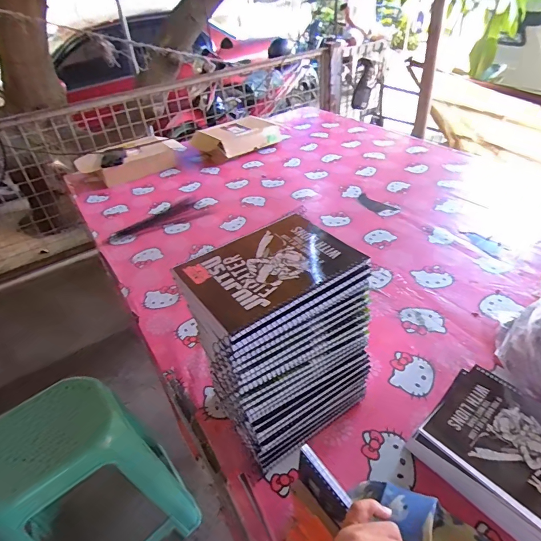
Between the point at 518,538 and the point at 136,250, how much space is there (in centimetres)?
95.3

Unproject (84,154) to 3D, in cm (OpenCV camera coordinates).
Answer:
(-76.4, -47.7, 151.7)

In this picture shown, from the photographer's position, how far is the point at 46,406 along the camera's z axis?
3.091 ft

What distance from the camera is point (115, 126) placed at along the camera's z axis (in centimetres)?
153.4

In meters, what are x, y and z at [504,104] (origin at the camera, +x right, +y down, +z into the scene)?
(1.091, -0.775, 1.720)

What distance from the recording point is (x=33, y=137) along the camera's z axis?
140.4cm

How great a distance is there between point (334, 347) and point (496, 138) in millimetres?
1866

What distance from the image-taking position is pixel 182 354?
2.325 ft

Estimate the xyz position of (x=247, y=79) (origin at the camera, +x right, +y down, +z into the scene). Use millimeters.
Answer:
(-114, -939, 1815)

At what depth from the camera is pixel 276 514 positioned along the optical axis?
0.485m

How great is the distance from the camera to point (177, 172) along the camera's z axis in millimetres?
1391

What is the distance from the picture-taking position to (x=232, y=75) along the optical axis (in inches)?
69.92

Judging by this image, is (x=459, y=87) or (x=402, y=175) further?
(x=459, y=87)

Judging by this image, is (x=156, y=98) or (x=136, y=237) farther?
(x=156, y=98)

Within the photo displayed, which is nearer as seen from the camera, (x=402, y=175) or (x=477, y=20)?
(x=402, y=175)

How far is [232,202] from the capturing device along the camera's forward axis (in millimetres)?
1172

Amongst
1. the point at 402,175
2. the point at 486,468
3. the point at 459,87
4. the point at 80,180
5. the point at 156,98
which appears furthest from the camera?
the point at 459,87

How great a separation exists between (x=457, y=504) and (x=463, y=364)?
22.5 cm

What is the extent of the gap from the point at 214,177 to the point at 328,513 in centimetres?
115.9

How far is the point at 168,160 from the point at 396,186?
830 mm

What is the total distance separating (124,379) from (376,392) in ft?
4.454

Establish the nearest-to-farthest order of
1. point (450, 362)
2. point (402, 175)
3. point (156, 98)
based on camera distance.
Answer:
point (450, 362)
point (402, 175)
point (156, 98)

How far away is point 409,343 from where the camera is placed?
680mm
